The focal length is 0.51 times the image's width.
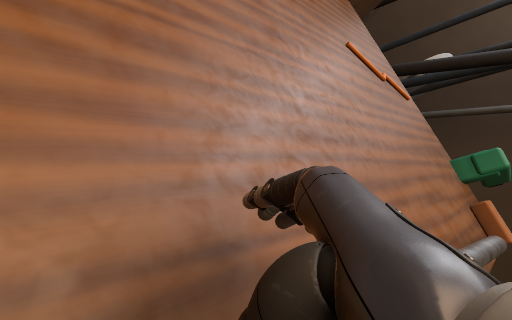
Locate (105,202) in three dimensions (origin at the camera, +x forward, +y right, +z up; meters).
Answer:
(0.211, -0.118, -0.033)

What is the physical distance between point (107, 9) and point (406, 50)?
2.748 m

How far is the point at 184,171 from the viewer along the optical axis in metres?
0.269

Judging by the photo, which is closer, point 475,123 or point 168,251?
point 168,251

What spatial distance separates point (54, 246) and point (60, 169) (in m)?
0.057

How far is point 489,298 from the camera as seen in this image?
0.196 ft

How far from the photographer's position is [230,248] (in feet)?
0.852

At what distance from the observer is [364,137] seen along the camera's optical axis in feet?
1.964

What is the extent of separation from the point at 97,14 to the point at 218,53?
160 millimetres

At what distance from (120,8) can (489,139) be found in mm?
2585

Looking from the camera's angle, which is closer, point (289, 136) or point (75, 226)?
point (75, 226)

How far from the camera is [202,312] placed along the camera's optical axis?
21.6cm

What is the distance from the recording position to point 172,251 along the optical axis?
225 mm

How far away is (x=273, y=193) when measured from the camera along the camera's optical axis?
0.563ft

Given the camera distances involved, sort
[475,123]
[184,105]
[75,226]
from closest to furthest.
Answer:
[75,226] < [184,105] < [475,123]

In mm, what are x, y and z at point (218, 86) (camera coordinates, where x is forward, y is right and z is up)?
(368, -51, 100)

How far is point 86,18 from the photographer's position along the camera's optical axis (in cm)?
28.6

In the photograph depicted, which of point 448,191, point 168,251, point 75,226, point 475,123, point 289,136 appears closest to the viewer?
point 75,226

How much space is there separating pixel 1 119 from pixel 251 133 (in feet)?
0.802

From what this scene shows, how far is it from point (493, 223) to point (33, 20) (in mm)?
1109

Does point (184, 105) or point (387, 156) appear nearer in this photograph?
point (184, 105)

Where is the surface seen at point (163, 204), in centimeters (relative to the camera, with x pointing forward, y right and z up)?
(24.0, -8.2, -3.9)

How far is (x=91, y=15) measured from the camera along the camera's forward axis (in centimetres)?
29.2
